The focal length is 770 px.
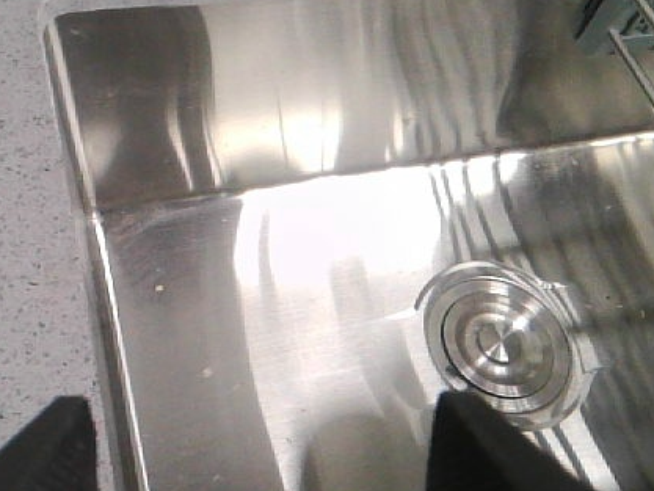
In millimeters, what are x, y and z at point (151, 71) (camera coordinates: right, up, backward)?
(-109, 108, -472)

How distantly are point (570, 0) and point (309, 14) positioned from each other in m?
0.19

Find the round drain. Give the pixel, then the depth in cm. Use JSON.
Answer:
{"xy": [507, 339], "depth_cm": 60.1}

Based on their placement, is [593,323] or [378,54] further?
[593,323]

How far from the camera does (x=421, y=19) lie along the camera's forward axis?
0.51 meters

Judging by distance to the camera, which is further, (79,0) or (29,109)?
(79,0)

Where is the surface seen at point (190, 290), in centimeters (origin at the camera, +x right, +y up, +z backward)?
(-10.0, -3.3, -56.0)

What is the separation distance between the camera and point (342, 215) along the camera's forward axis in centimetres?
62.2

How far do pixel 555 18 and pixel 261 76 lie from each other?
0.699ft

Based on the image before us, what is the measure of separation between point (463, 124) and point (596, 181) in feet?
0.47

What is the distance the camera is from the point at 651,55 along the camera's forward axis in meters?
0.59

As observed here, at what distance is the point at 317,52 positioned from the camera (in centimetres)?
50.8

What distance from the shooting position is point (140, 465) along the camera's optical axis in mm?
484

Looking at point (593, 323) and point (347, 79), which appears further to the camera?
point (593, 323)

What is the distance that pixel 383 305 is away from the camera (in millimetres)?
593

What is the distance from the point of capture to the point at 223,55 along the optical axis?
0.48 m

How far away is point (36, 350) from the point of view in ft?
0.99

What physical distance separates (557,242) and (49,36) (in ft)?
1.41
